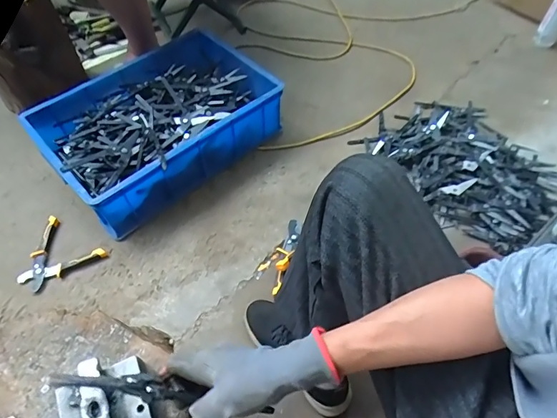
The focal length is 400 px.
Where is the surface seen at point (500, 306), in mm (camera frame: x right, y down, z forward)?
(180, 79, 323)

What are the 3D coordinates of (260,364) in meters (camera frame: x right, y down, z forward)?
(-0.016, 0.141, 0.363)

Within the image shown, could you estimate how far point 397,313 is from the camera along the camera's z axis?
35.7 cm

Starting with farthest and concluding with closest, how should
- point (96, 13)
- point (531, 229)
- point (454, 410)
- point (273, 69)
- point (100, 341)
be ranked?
point (96, 13), point (273, 69), point (531, 229), point (100, 341), point (454, 410)

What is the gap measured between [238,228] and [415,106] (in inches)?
22.76

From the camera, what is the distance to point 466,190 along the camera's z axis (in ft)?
2.99

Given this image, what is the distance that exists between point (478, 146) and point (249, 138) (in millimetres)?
558

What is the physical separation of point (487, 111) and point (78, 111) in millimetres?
1047

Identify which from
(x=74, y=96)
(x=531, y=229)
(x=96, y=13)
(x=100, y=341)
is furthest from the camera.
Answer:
(x=96, y=13)

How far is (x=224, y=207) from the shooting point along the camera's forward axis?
0.93m

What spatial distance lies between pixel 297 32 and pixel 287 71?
0.19 metres

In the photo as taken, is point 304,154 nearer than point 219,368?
No

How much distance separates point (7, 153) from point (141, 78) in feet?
1.24

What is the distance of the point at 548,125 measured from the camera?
105.4 centimetres

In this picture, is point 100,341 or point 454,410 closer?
point 454,410

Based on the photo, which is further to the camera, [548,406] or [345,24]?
[345,24]

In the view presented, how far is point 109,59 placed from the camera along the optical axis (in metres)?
1.27

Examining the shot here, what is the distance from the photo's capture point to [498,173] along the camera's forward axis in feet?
3.05

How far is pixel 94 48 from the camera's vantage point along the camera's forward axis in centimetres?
124.5

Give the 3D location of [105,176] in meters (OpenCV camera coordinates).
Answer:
(-0.374, -0.070, 0.863)

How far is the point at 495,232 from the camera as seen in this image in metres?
0.88

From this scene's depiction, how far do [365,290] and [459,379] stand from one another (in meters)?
0.12

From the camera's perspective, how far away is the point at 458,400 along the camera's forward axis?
1.246 feet
